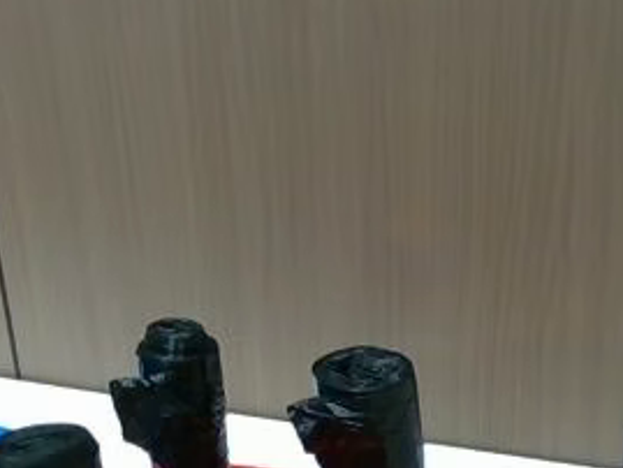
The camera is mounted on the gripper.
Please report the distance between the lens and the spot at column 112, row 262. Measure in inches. Approximately 28.0 in.
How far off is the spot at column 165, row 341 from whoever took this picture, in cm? Estimated at 44.1 cm.
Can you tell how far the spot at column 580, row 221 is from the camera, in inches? Maybe 22.4 in.
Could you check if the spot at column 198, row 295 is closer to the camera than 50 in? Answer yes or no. yes
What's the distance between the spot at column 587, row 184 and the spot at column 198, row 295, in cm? The distance is about 29.7 cm.
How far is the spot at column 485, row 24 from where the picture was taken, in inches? Roughly 21.9 in.
